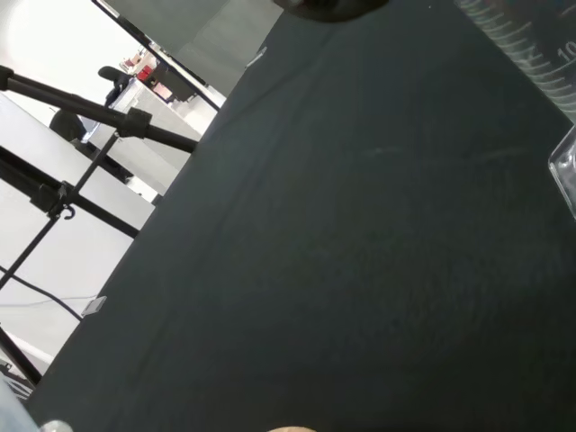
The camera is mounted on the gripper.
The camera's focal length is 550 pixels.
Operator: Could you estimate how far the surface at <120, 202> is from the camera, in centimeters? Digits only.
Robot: 270.1
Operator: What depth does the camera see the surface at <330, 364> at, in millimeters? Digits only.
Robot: 218
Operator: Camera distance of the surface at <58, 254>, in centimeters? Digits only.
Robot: 209.6
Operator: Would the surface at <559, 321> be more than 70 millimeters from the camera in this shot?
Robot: yes
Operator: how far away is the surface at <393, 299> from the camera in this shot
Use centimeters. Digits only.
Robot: 21.5
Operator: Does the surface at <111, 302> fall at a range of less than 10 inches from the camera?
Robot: no
